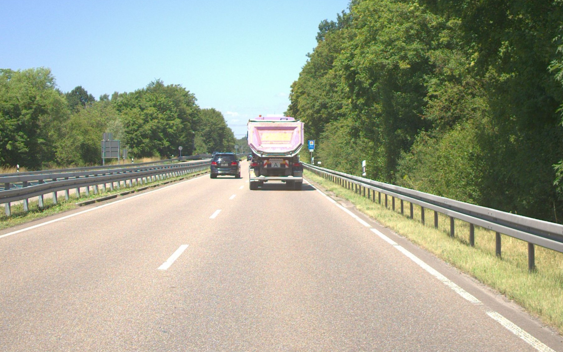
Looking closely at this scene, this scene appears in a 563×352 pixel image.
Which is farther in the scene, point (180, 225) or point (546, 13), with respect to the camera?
point (180, 225)

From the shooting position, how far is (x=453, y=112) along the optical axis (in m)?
44.9

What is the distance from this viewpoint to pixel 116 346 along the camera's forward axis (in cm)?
873

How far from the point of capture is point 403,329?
31.7 ft

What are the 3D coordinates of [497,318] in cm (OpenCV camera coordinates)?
(210, 137, 1032)

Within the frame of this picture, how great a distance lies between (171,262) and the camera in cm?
1545

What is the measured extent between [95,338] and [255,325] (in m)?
1.55

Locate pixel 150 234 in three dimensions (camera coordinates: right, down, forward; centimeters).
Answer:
(-253, 113, 2052)

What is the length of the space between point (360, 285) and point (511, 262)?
2.61 meters

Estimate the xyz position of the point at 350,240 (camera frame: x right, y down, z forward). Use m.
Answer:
(1.26, 1.18, 19.52)

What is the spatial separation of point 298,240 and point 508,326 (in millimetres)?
9901

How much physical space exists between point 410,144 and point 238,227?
27.7 meters

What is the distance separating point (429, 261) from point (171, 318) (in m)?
6.47

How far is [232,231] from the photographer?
21772mm

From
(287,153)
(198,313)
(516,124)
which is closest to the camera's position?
(198,313)

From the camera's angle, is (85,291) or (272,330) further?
(85,291)

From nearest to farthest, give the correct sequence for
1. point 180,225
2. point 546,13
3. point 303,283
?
point 303,283 → point 546,13 → point 180,225

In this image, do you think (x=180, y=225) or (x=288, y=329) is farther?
(x=180, y=225)

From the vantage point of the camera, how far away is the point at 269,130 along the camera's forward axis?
154ft

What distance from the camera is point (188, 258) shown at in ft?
53.2

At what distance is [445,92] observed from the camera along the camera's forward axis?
150ft

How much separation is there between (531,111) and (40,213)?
12717mm

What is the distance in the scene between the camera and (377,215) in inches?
1077
